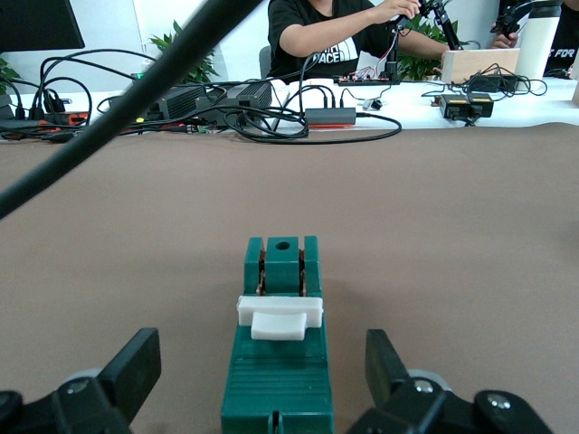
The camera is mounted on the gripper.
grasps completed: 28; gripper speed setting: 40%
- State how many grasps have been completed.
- 28 grasps have been completed.
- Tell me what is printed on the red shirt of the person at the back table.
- The shirt is black, with white printing.
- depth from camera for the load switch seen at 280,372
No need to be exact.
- roughly 15 cm
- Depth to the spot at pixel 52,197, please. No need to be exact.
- roughly 40 cm
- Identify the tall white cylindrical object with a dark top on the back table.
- It looks like a white drink bottle or tumbler with a dark lid.
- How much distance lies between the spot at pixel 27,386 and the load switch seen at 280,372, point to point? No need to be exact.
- roughly 14 cm
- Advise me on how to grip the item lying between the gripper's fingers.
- Close the fingers gently on both sides of its green body, keeping clear of the white part so it doesn't get shifted.
